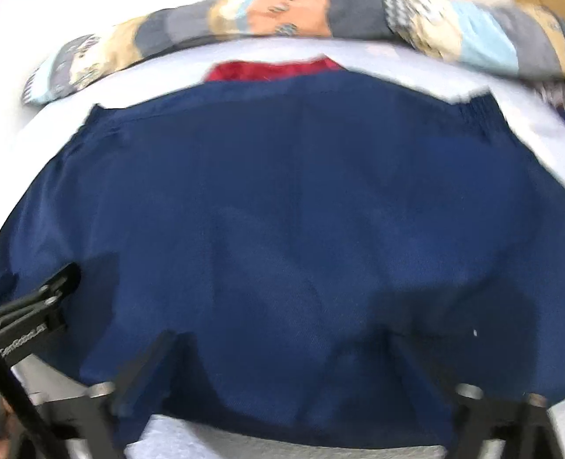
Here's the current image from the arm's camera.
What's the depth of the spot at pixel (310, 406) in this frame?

97 mm

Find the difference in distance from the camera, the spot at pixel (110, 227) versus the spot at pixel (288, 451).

72 mm

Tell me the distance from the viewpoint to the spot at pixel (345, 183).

153 mm

